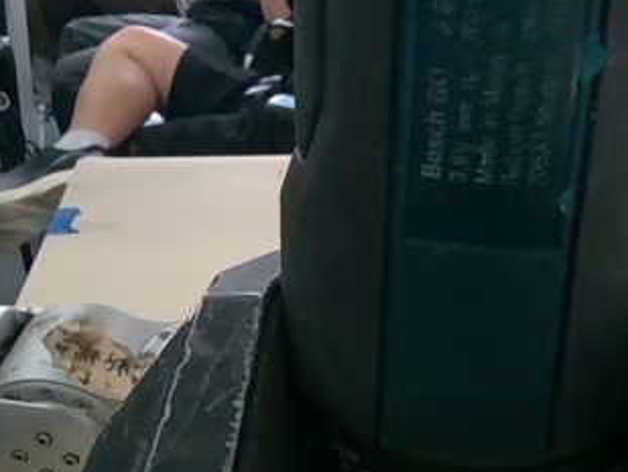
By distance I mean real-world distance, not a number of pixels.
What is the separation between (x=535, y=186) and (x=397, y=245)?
0.012m

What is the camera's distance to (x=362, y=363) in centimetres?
7.0

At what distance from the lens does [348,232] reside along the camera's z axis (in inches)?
2.60

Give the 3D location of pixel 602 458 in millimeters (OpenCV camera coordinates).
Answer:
(27, 21, 74)

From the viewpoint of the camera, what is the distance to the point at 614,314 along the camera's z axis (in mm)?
66

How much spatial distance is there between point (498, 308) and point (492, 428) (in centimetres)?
1.2

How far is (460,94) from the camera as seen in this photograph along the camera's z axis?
59 millimetres

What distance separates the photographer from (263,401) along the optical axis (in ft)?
0.225

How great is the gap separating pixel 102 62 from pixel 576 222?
4.760ft

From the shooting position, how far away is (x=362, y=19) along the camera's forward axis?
0.197 feet

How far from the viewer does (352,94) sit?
0.203 feet

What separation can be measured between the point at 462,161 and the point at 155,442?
0.032 m

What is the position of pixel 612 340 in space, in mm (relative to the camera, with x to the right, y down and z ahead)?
(26, 9, 68)

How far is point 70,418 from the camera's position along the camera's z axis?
0.287m

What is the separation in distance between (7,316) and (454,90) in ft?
0.934

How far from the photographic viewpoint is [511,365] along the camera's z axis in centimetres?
6.7

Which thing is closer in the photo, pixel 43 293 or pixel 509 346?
pixel 509 346

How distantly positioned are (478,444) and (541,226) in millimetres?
22

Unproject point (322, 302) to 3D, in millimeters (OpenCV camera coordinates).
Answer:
(1, 6, 71)

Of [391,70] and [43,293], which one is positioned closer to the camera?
[391,70]

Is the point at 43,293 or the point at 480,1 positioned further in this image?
the point at 43,293
